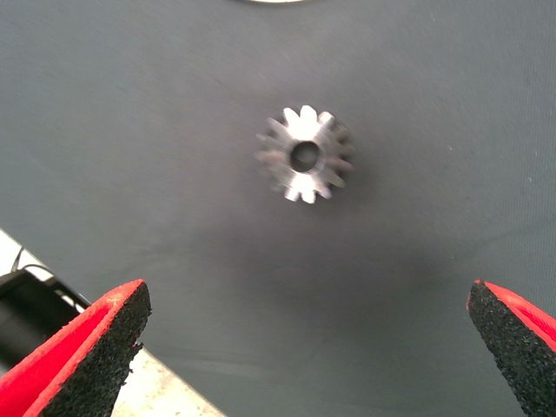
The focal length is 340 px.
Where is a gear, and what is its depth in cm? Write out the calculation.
Pixel: (307, 145)
Opposite edges: (283, 113), (330, 189)
Size in the image = √((330 - 283)² + (189 - 113)²) = 89 px
Physical size ≈ 3.9 cm
Distance from the camera = focal length × physical size / size in the image = 340 × 3.9 / 89 = 14.9 cm
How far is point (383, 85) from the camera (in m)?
0.156
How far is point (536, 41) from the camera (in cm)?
14.4
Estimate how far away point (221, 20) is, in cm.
15.5
